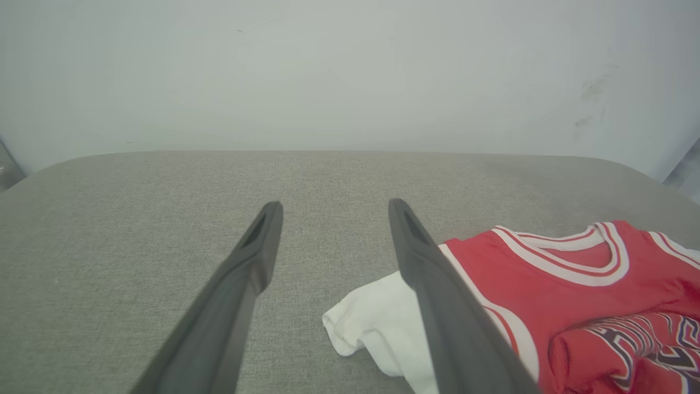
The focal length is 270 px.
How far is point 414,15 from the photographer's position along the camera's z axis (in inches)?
20.35

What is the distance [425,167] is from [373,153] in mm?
94

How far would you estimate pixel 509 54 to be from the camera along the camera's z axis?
581 millimetres

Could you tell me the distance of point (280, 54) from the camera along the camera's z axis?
0.52 m

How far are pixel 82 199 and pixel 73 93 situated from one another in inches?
14.64

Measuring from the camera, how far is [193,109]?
22.00 inches

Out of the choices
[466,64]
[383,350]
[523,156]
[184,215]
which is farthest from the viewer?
[466,64]

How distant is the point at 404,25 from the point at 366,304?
20.78 inches

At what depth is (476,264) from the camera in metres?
0.25

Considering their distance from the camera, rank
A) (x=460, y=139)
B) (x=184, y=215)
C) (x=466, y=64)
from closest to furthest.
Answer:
(x=184, y=215) < (x=466, y=64) < (x=460, y=139)

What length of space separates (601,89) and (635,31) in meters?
0.14

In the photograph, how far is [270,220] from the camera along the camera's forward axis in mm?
91

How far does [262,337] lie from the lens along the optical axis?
0.625ft

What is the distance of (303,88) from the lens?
0.56 m

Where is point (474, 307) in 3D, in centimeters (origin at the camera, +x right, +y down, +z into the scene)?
(2.9, 2.8, 6.1)

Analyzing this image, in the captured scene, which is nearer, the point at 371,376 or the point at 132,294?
the point at 371,376

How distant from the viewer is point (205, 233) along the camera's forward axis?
0.875 ft

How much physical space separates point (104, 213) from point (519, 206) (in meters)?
0.50

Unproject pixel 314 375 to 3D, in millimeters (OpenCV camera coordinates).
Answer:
(-22, 124, 175)

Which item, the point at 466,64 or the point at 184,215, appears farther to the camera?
the point at 466,64

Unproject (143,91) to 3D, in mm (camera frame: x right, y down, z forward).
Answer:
(-411, -195, 526)

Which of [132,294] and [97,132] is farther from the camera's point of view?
[97,132]

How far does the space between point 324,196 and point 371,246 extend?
96 millimetres
